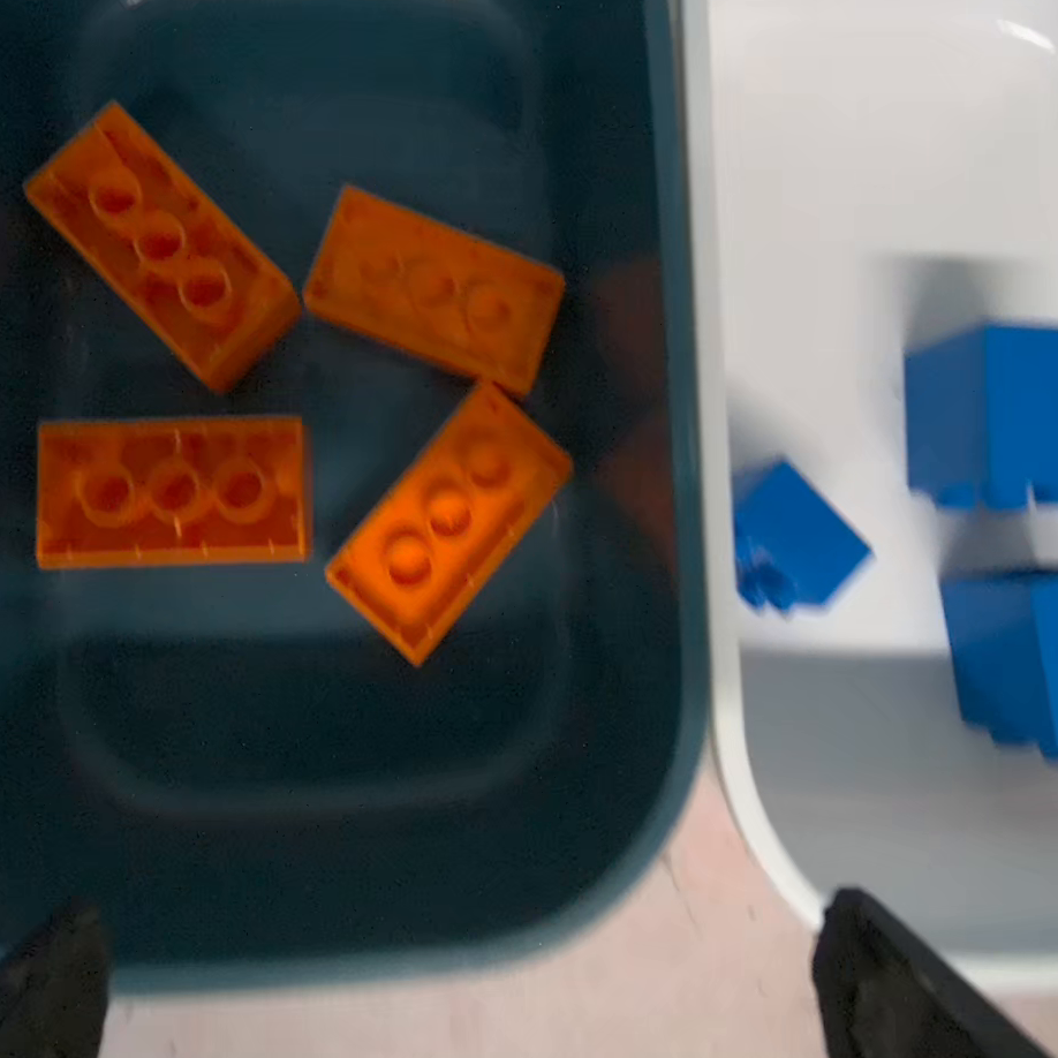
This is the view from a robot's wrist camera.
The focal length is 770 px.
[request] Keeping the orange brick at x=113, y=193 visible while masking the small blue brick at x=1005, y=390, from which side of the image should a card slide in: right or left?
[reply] right
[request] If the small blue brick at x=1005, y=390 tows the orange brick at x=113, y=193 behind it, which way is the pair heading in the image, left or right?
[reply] right
